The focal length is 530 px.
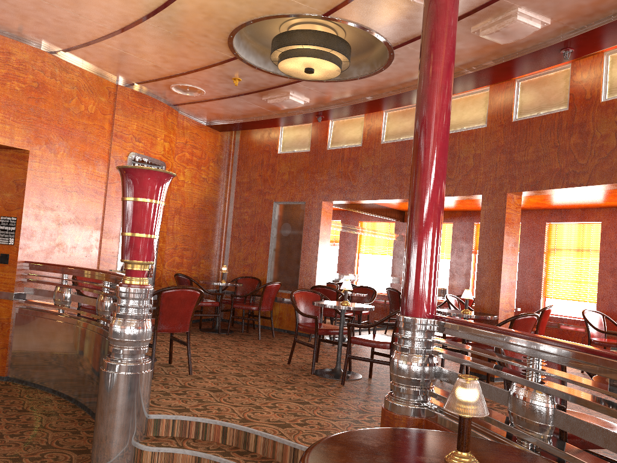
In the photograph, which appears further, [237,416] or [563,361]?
[237,416]

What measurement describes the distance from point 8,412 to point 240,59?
13.2 feet

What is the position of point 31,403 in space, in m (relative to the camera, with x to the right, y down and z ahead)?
(-2.56, 1.52, 4.92)

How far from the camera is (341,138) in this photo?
26.2ft

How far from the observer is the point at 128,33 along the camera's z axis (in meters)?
5.27

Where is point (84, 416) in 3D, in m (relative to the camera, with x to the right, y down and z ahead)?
(-1.96, 1.56, 4.67)

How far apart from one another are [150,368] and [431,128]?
7.67 feet

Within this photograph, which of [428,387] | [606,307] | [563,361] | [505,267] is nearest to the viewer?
[563,361]

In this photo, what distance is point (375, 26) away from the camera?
15.3 ft

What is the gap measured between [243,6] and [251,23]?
0.92ft

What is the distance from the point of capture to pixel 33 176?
228 inches

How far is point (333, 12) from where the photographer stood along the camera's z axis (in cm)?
446

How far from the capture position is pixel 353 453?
1.56m

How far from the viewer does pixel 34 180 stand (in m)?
5.79

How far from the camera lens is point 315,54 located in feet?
16.5

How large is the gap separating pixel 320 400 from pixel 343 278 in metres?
3.78

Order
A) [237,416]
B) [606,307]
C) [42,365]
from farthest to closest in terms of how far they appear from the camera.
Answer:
[606,307] > [42,365] > [237,416]

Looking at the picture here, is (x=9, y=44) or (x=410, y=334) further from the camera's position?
(x=9, y=44)

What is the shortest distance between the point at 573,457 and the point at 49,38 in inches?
232

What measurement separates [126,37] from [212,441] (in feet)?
13.1

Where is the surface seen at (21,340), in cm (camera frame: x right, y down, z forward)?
(-300, 106, 559)

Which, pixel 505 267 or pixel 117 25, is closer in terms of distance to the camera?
pixel 117 25

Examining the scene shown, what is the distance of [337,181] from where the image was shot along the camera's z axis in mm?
7908
